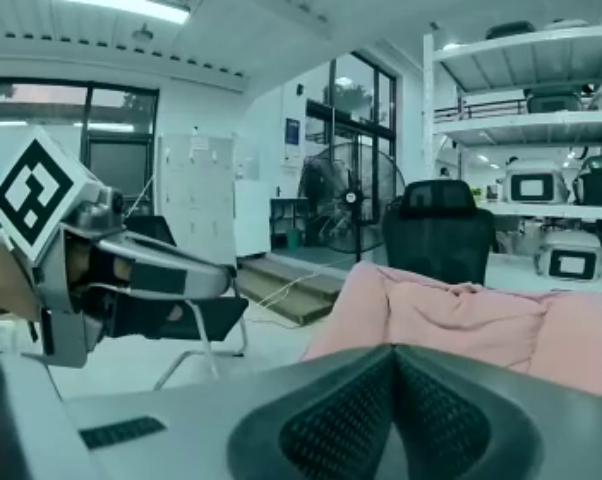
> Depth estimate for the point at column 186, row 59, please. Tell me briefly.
3.22 m from the camera.
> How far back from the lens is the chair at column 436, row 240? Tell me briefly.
About 1.06 m.
